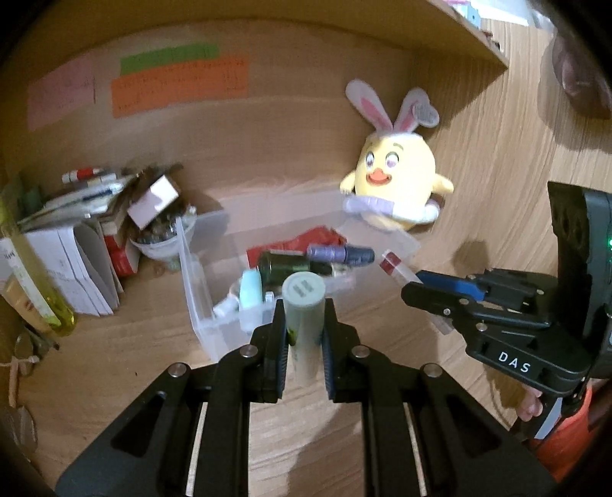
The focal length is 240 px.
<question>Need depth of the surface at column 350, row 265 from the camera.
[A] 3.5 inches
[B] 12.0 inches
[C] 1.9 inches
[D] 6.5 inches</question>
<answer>[B]</answer>
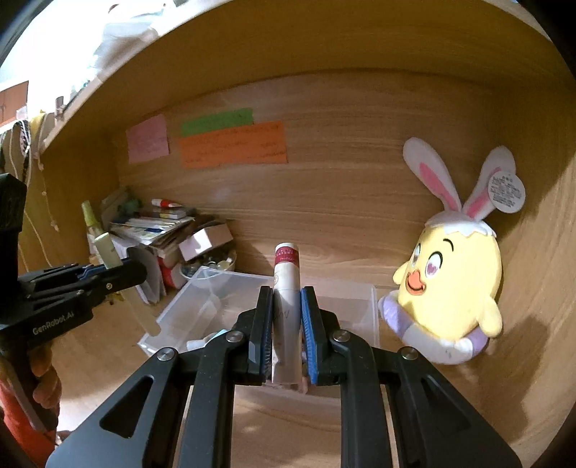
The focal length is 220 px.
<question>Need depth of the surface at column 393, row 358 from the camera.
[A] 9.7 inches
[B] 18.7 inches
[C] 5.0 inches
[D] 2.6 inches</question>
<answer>[D]</answer>
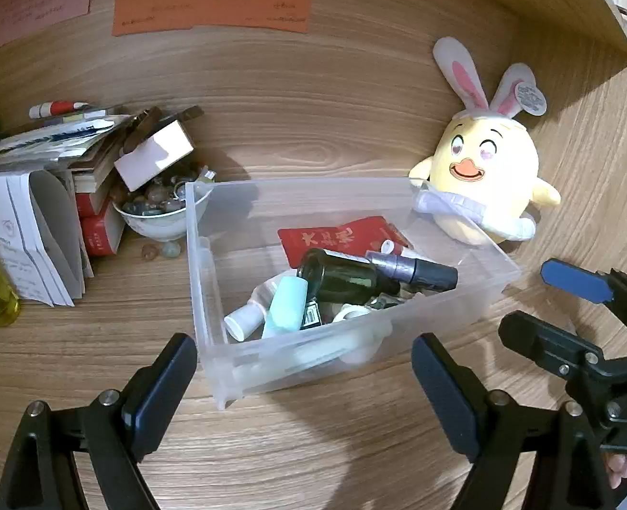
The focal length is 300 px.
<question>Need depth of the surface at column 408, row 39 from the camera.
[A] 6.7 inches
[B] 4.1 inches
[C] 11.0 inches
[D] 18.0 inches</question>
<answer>[C]</answer>
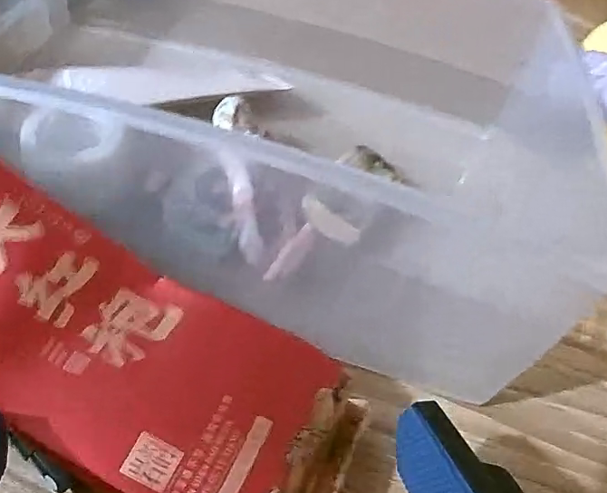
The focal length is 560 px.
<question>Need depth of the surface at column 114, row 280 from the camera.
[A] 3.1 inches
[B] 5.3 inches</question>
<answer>[B]</answer>
